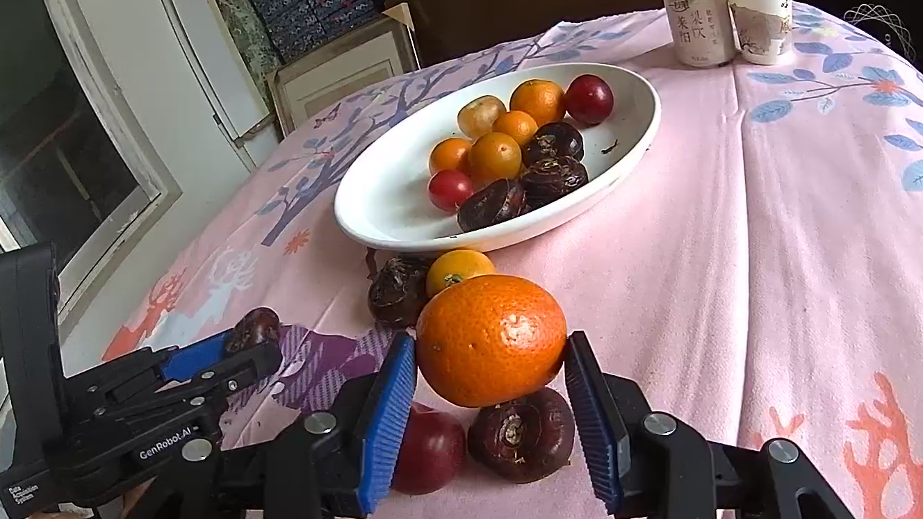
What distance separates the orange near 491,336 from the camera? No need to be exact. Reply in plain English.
The estimated depth of the orange near 491,336 from the camera is 11 centimetres.
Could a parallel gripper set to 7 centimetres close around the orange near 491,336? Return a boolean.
true
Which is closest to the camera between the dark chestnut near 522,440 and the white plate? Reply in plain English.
From the camera's viewpoint, the closer of the dark chestnut near 522,440 and the white plate is the dark chestnut.
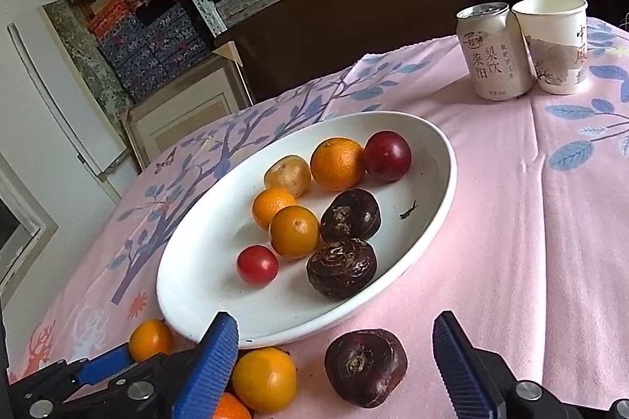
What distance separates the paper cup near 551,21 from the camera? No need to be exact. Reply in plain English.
The estimated depth of the paper cup near 551,21 from the camera is 23 centimetres.
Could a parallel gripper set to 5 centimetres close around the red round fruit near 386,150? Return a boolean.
true
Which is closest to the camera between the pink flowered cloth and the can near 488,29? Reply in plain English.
From the camera's viewpoint, the closer of the pink flowered cloth and the can near 488,29 is the pink flowered cloth.
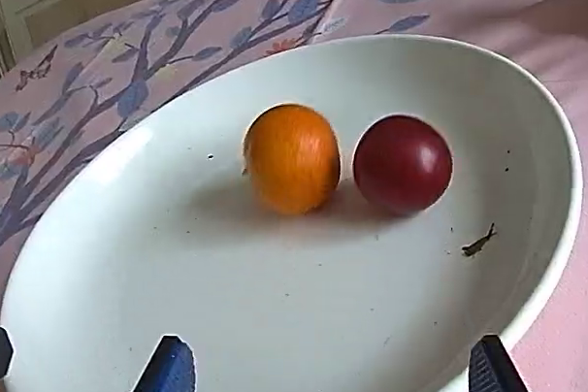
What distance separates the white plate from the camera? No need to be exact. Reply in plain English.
The estimated depth of the white plate from the camera is 22 centimetres.
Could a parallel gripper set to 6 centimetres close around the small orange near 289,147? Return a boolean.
true
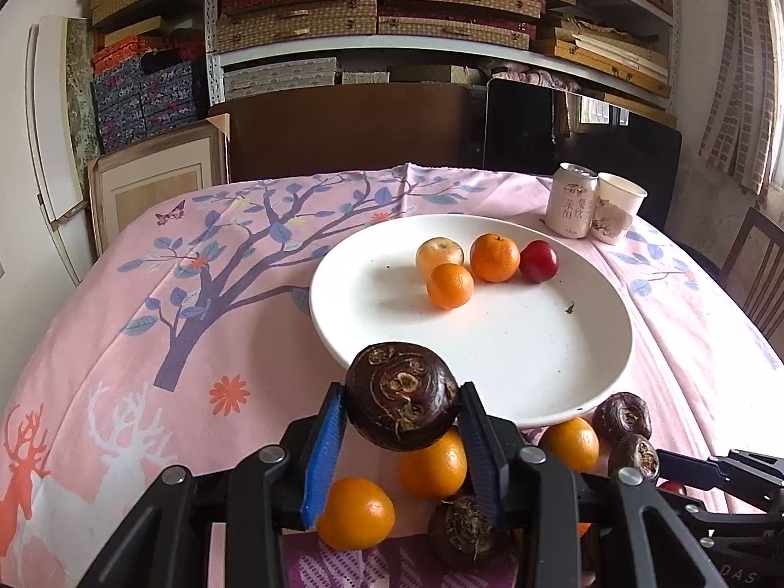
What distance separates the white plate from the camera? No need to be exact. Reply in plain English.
The estimated depth of the white plate from the camera is 22 centimetres.
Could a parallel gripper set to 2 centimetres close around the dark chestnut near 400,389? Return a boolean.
false
